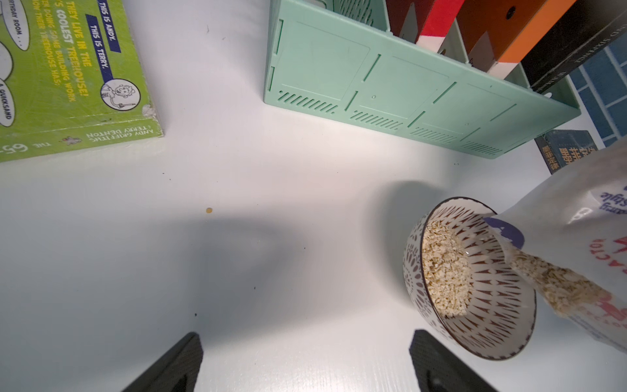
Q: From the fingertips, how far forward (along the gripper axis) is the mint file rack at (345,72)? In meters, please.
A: The mint file rack at (345,72) is 0.152 m ahead.
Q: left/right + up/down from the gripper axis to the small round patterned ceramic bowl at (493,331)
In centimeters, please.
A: To center the small round patterned ceramic bowl at (493,331) on the tool axis, the gripper moves 14.8 cm to the right and 7.0 cm down.
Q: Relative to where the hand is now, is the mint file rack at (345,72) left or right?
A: Right, as far as I can tell.
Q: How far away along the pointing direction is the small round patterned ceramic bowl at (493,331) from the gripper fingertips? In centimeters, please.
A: The small round patterned ceramic bowl at (493,331): 5.2 cm.
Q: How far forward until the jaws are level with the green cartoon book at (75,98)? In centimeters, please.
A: 9.6 cm.
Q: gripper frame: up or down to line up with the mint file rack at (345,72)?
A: In the end effector's frame, the vertical direction toward the mint file rack at (345,72) is up.
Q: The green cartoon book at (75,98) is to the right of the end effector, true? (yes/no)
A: no
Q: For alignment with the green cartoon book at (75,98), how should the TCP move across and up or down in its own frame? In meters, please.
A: To line the gripper up with the green cartoon book at (75,98) in its own frame, it should move 0.150 m to the left and 0.084 m up.
